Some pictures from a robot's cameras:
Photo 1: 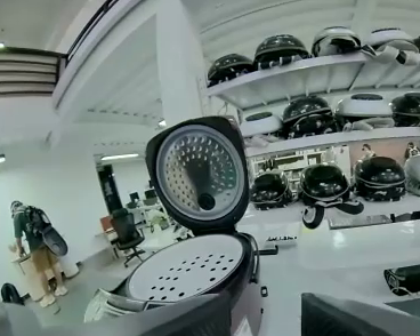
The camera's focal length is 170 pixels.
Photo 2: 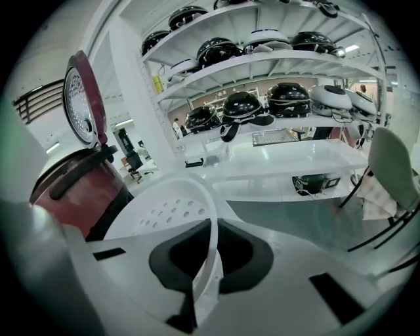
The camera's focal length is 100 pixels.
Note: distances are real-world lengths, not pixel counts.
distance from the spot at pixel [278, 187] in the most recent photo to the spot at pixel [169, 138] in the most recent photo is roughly 1338 mm
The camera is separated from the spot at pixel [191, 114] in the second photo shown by 864 mm.
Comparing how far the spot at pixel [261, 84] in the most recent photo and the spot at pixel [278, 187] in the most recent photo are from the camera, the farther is the spot at pixel [261, 84] in the most recent photo.
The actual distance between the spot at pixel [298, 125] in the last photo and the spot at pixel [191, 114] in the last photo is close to 880 mm.
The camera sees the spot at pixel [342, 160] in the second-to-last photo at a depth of 4573 mm.
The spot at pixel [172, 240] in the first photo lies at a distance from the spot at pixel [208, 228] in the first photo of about 1587 mm.
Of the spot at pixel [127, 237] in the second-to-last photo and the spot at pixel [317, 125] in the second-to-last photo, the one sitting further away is the spot at pixel [127, 237] in the second-to-last photo.
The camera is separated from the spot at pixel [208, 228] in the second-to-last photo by 447 mm.
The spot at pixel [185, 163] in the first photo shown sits 450 mm from the camera.
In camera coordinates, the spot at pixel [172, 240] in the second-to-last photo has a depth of 1846 mm.
